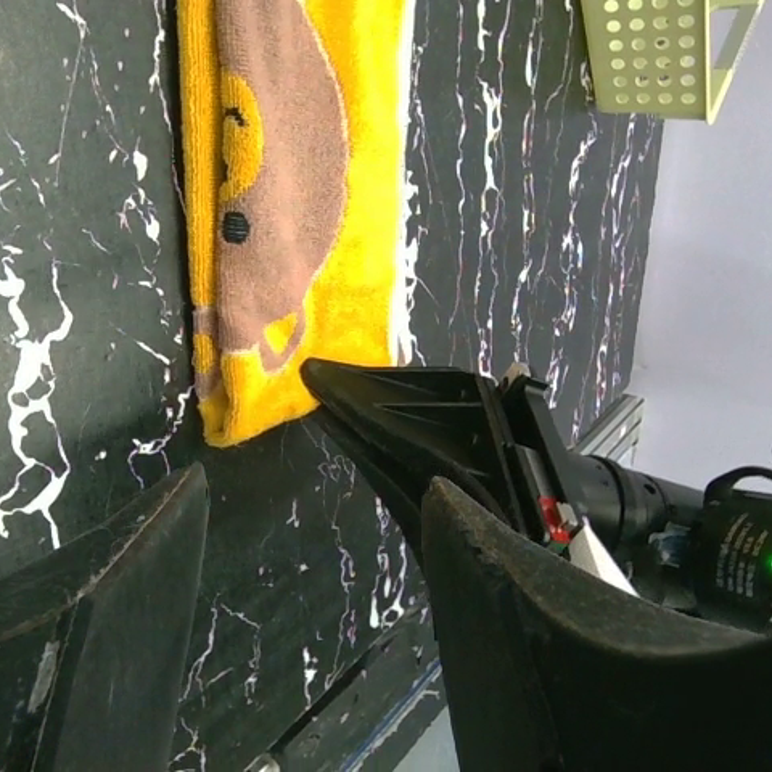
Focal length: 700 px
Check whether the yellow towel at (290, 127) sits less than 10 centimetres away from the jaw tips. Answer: no
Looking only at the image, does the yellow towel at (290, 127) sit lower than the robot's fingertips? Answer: no
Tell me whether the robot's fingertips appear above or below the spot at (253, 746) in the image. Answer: above
